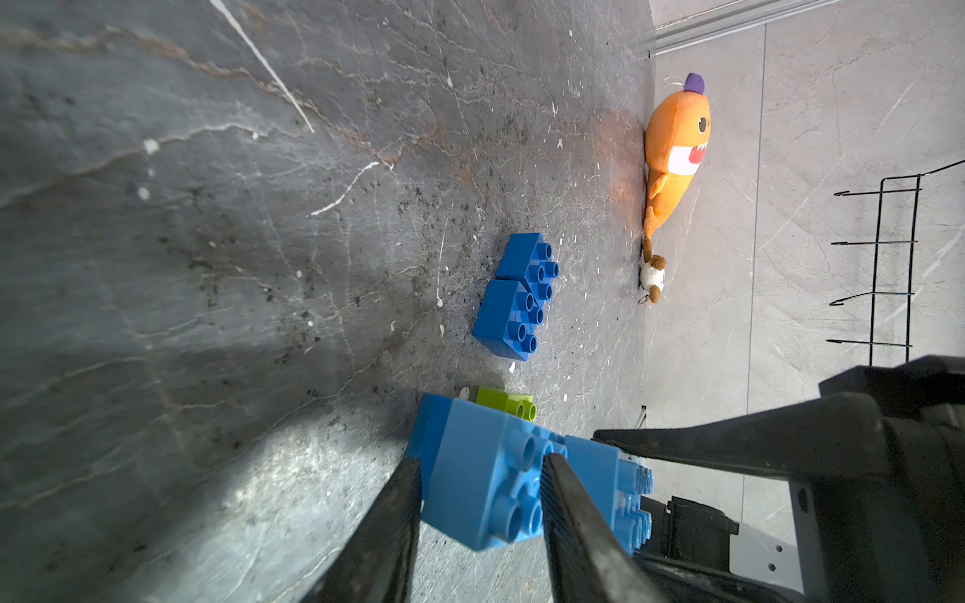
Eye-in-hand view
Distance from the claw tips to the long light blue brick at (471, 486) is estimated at 0.6 centimetres.
